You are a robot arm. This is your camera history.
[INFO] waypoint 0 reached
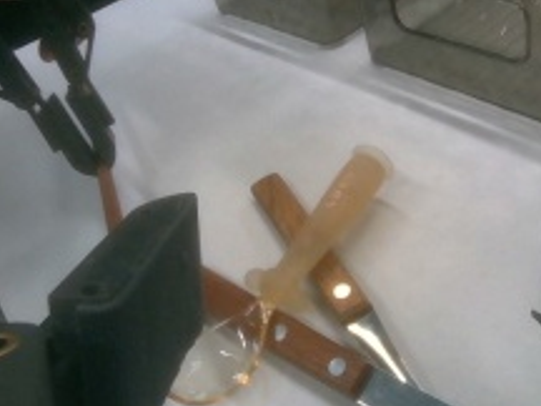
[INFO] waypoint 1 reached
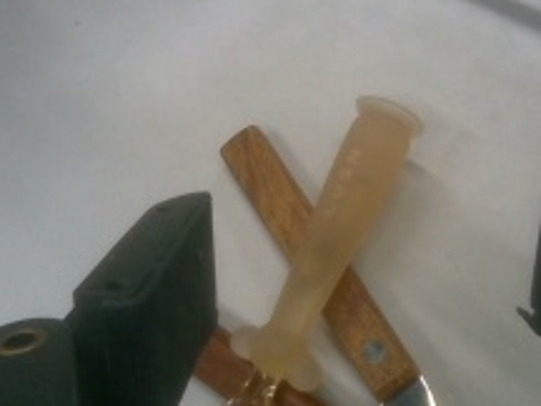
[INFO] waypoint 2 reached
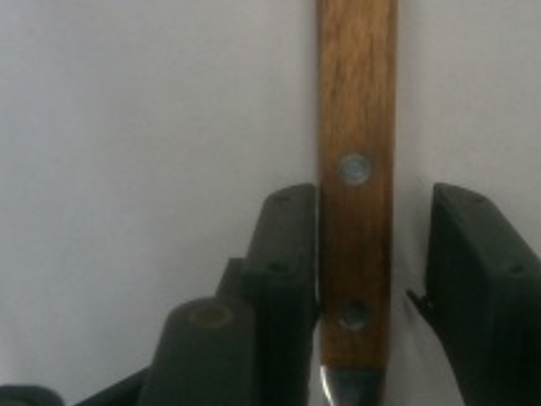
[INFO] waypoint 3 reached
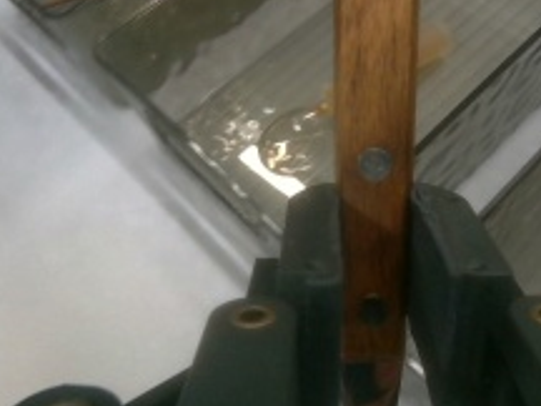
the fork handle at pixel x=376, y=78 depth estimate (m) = 0.083
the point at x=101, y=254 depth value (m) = 0.300
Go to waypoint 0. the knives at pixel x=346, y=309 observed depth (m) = 0.196
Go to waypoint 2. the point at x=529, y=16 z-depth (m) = 0.105
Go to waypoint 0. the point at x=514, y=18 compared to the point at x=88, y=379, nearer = point at x=88, y=379
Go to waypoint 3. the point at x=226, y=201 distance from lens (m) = 0.275
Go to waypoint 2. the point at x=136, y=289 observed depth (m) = 0.122
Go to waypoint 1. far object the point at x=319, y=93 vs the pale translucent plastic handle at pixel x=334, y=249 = point at x=319, y=93
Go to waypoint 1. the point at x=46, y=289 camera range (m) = 0.205
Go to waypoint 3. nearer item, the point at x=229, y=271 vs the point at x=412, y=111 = point at x=412, y=111
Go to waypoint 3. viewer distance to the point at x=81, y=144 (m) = 0.339
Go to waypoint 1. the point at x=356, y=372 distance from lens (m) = 0.149
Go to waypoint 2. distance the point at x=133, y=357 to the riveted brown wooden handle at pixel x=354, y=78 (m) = 0.078
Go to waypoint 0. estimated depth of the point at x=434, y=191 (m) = 0.241
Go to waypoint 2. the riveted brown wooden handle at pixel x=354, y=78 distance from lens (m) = 0.086
